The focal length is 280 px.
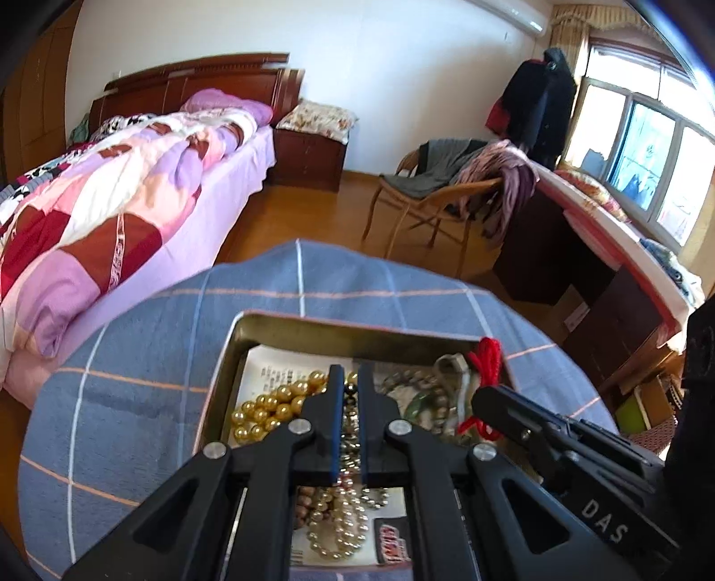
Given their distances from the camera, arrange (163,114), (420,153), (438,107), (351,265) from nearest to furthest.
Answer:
1. (351,265)
2. (420,153)
3. (163,114)
4. (438,107)

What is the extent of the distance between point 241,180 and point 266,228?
36.8 cm

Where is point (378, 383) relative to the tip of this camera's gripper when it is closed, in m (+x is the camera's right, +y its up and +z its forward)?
(0.023, -0.024, 0.068)

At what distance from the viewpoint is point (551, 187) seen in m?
0.966

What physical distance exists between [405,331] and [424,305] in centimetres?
9.0

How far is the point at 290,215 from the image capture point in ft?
5.069

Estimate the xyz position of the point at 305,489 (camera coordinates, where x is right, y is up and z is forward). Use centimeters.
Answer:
(-2.2, -9.5, 11.7)

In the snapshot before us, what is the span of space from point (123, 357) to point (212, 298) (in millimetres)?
94

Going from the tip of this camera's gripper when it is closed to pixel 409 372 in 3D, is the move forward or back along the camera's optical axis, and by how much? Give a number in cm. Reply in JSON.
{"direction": "forward", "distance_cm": 6.9}

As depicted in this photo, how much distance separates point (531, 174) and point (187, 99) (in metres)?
2.224

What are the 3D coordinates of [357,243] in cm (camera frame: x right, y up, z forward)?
(4.7, 32.8, 145.3)

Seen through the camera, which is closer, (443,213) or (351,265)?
(351,265)

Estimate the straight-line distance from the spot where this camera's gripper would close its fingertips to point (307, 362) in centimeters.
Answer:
7.5

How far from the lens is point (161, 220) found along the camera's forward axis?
459 mm

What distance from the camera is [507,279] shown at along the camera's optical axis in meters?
1.427

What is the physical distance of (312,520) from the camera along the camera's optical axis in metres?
0.112

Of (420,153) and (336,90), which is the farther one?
(336,90)

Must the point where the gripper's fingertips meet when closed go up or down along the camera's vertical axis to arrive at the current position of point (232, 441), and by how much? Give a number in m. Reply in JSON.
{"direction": "down", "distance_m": 0.049}

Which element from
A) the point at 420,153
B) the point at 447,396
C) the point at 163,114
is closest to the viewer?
the point at 447,396

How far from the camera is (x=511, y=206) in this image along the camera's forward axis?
0.853 m

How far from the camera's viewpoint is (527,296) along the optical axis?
139.4 centimetres

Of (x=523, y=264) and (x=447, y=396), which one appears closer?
(x=447, y=396)

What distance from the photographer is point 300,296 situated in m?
0.242

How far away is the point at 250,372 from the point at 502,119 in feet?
7.487

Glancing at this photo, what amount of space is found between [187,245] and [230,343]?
0.665 metres

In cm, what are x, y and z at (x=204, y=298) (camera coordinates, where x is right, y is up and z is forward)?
(-12.3, 0.5, 21.0)

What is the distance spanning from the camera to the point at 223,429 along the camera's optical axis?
0.472 feet
